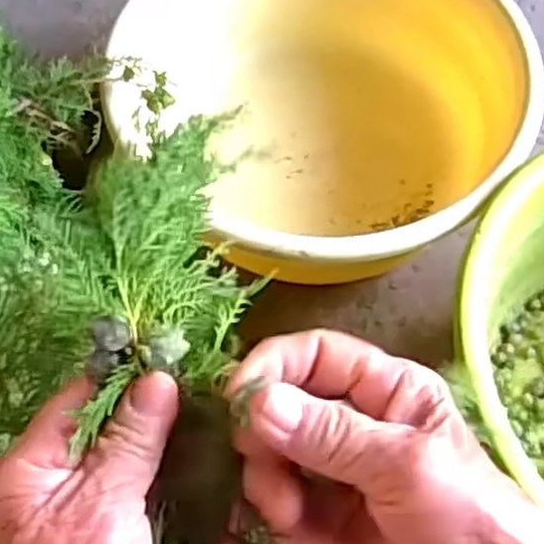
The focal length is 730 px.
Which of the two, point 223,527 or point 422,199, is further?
point 422,199

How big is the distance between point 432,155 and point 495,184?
20.6 cm

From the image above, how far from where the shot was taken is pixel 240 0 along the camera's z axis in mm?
850

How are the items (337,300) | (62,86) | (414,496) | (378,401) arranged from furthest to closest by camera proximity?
1. (337,300)
2. (62,86)
3. (378,401)
4. (414,496)

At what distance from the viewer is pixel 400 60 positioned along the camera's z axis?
0.866 meters

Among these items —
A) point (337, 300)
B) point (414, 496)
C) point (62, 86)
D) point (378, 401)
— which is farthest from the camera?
point (337, 300)

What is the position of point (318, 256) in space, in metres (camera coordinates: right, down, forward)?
(0.042, -0.014, 0.650)

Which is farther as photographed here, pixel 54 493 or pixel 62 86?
pixel 62 86

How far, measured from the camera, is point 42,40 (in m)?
1.045

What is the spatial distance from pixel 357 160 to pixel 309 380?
0.642 m

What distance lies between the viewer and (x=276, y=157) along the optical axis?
87.7 cm

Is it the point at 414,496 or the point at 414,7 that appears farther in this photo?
the point at 414,7

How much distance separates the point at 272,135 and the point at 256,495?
666mm

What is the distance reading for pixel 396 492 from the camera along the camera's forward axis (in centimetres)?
23.2

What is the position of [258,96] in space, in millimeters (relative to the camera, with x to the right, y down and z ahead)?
(-17, -213, 877)

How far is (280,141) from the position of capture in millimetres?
883

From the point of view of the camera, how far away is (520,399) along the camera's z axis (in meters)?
0.757

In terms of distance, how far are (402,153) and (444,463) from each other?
27.00 inches

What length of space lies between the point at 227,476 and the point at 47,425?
0.219 feet

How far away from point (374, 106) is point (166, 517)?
696mm

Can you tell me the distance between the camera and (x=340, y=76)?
88.1 cm

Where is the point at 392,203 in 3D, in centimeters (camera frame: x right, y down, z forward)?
(14.4, -8.2, 86.7)

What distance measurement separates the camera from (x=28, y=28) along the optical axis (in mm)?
1034
